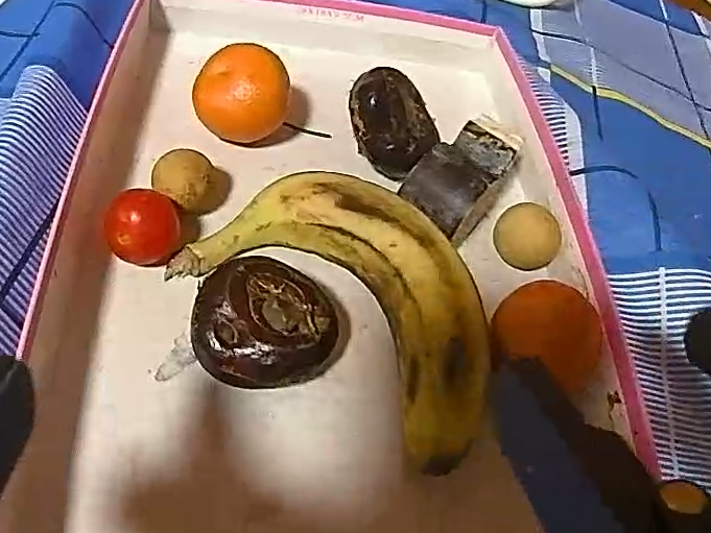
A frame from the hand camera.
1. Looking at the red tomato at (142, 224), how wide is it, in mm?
26 mm or so.
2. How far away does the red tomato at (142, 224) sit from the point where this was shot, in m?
I'd say 0.21 m.
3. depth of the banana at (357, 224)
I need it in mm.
217 mm or so.
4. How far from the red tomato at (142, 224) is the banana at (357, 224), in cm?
Approximately 7 cm.
